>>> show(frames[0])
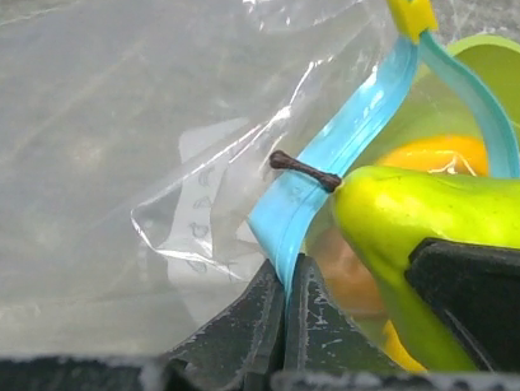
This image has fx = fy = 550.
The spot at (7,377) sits 3.5 centimeters from the camera.
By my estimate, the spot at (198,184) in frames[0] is 38.3 centimeters from the camera.
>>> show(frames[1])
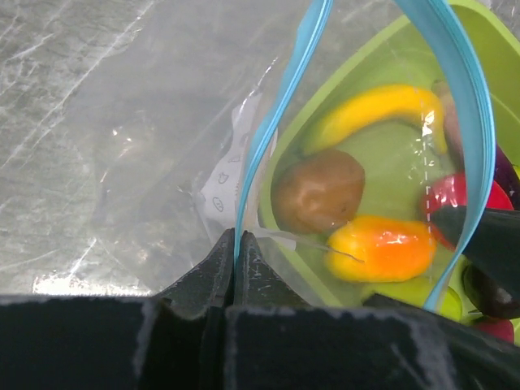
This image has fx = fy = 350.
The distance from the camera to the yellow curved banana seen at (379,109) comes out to 33.0 centimeters.
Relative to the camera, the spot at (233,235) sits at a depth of 13.3 centimeters.
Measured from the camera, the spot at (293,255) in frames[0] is 13.0 centimeters away.
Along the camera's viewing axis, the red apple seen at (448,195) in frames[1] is 34.6 centimeters out.
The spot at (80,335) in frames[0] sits 33.7 centimeters from the camera.
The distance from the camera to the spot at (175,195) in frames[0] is 37.6 centimeters.
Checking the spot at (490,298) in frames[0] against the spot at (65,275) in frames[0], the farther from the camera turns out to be the spot at (65,275) in frames[0].
